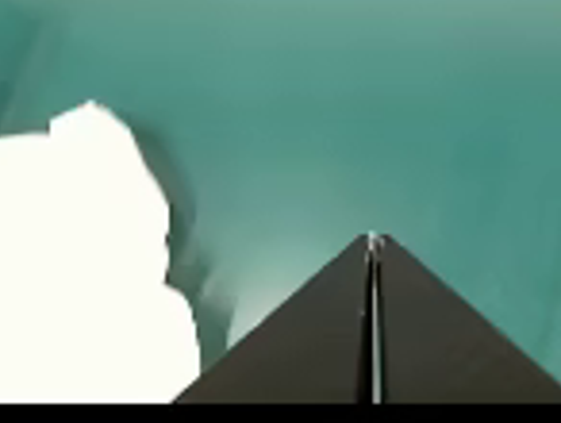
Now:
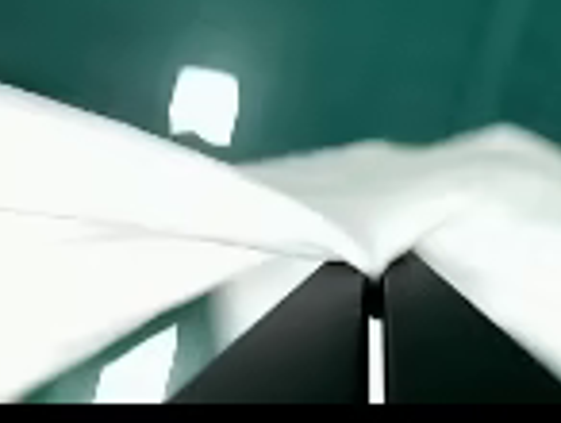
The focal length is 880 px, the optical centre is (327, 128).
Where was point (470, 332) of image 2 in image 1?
on the gripper
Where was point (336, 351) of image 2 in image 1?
on the gripper
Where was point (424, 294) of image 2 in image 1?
on the gripper
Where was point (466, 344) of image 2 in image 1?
on the gripper
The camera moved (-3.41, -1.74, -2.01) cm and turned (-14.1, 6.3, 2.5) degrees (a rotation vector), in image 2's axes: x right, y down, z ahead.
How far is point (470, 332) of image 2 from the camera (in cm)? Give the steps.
Match in image 1: it moves with the camera, so can't triangulate
Depth ≈ 12.1 cm
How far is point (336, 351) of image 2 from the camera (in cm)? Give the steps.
Match in image 1: it moves with the camera, so can't triangulate
Depth ≈ 11.8 cm
